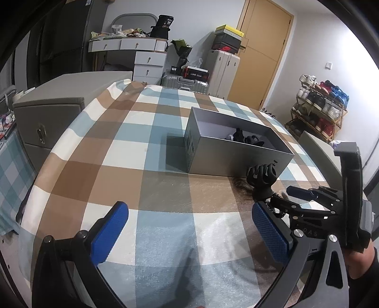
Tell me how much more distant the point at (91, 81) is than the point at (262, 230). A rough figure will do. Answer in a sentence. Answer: The depth of the point at (91, 81) exceeds that of the point at (262, 230) by 24 cm.
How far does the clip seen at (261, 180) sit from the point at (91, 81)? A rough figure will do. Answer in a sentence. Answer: The 3D distance between the point at (91, 81) and the clip seen at (261, 180) comes to 51 cm.
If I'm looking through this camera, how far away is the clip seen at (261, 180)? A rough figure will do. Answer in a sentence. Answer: The clip seen at (261, 180) has a depth from the camera of 19 cm.
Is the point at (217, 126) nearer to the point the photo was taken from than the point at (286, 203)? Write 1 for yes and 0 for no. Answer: 0
